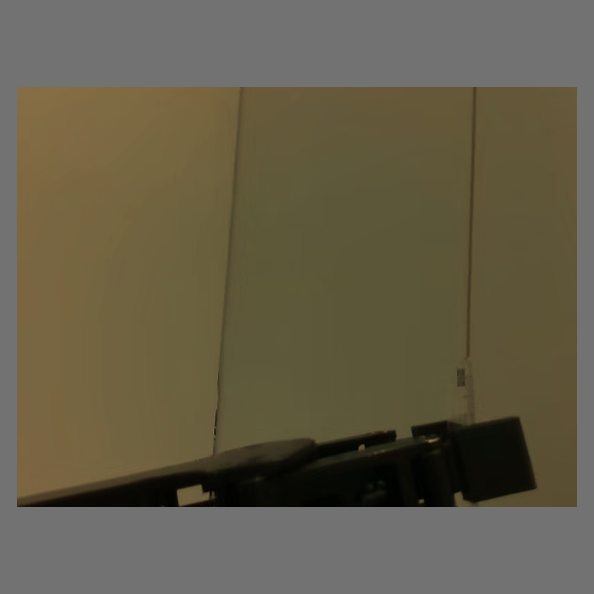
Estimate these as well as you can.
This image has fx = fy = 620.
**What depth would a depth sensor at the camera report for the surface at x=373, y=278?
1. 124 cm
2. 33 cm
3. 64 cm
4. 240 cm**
3

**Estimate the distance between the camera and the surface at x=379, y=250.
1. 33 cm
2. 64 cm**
2

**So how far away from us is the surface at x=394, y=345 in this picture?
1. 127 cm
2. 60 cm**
2

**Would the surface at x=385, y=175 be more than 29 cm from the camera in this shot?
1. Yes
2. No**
1

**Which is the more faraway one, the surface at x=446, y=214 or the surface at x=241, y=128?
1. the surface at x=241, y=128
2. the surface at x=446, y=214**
1

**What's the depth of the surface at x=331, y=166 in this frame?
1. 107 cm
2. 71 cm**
2

